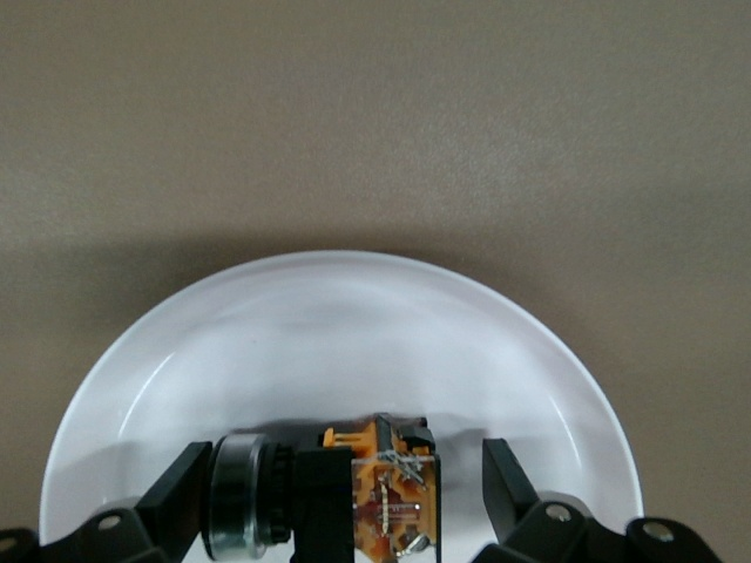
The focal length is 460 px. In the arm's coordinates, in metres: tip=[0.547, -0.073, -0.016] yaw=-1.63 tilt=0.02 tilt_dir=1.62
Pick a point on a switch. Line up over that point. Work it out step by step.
Switch: at (388, 499)
Going straight down, the gripper lands at: (348, 448)
Offset right in the picture ~ 0.014 m
Offset up in the picture ~ 0.004 m
Picture right, in the arm's axes = (cos(yaw), sin(yaw)) = (cos(-1.63), sin(-1.63)) = (-0.059, -0.998)
Picture up, in the arm's axes = (-sin(yaw), cos(yaw)) = (0.998, -0.059)
Move = offset right * picture right + offset up * picture up = 0.014 * (-0.059, -0.998) + 0.004 * (0.998, -0.059) = (0.003, -0.014) m
New position = tip + move = (0.547, -0.073) + (0.003, -0.014) = (0.550, -0.087) m
Distance to move = sqrt(0.003**2 + (-0.014)**2) = 0.014 m
Lined up before moving (within 0.02 m)? 0.014 < 0.02, so yes
